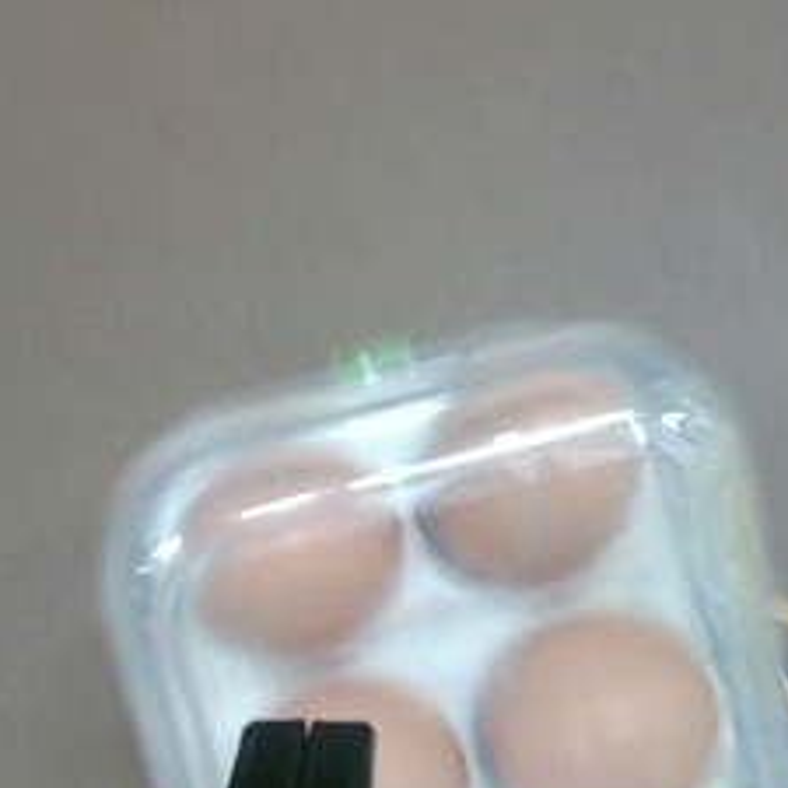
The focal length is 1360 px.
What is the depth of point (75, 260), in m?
0.304
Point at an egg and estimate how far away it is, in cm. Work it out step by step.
Position in the image: (597, 719)
Opposite edges: (481, 726), (716, 726)
Size in the image = 716 - 481 = 235 px
Actual size: about 3.9 cm
Distance from the camera = focal length * actual size / size in the image = 1360 * 3.9 / 235 = 22.6 cm
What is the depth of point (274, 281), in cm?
30.2
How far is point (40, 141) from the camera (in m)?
0.313
